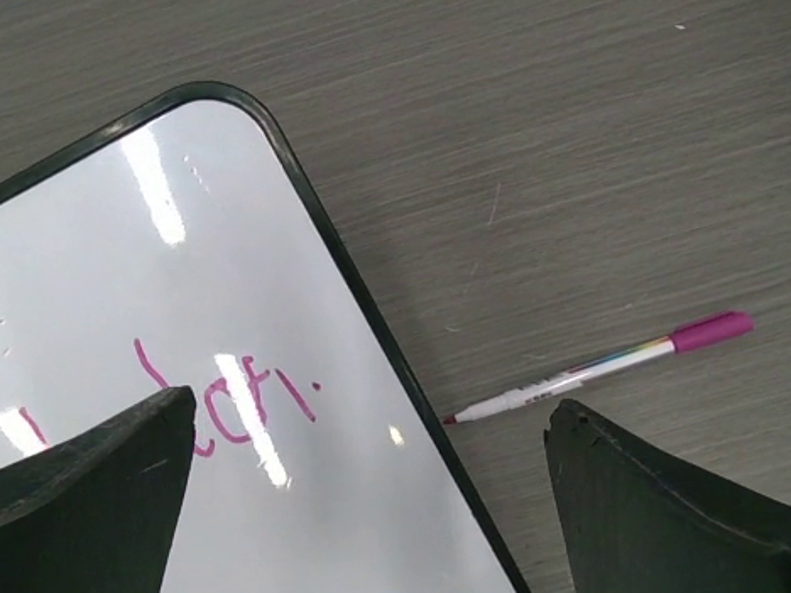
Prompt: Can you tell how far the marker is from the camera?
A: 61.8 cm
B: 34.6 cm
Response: B: 34.6 cm

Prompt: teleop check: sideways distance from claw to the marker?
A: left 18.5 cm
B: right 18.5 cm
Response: B: right 18.5 cm

